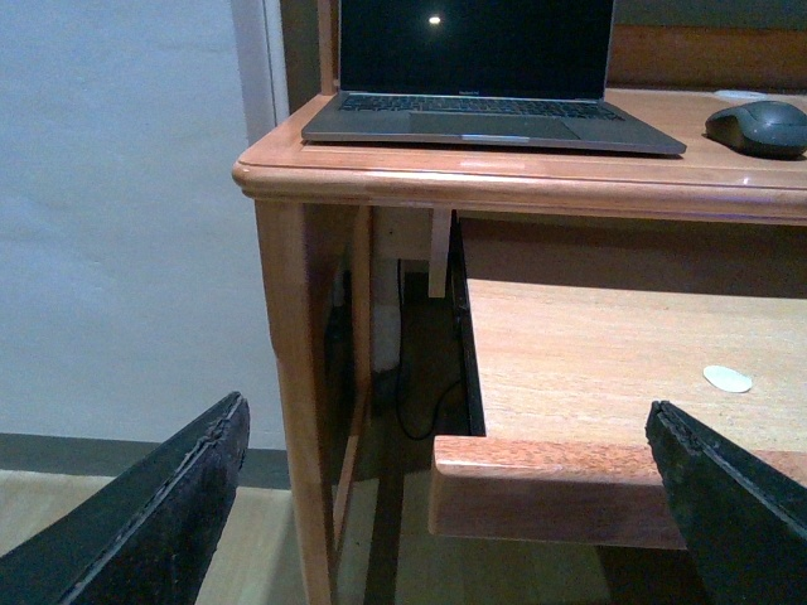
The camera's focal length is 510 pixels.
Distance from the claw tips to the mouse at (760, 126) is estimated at 431 mm.
